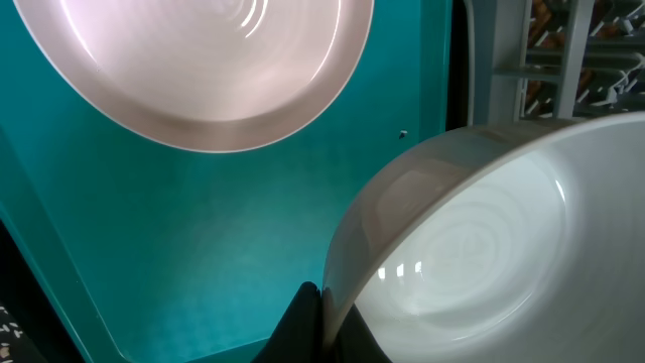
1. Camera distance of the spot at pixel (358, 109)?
about 24.5 cm
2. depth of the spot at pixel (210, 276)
about 26.5 cm
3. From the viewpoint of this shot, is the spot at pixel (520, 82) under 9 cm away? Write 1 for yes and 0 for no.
0
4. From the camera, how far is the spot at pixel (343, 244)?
about 8.8 cm
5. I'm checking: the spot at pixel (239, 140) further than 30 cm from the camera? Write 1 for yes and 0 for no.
0
